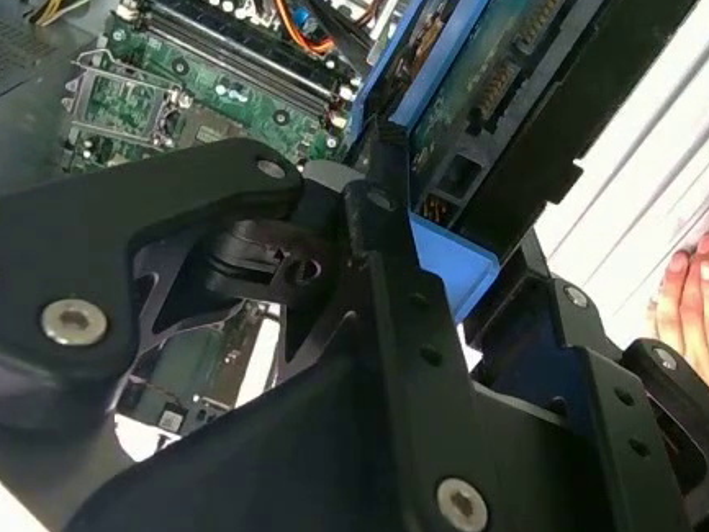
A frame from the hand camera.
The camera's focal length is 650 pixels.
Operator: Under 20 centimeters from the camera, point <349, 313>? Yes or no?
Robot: yes
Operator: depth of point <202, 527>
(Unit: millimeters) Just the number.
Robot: 63
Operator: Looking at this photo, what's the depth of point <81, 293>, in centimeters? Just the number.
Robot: 7.5
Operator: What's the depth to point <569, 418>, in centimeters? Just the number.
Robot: 9.7
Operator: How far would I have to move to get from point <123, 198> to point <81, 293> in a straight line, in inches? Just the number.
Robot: 0.8
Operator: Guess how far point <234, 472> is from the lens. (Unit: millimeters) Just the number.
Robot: 69
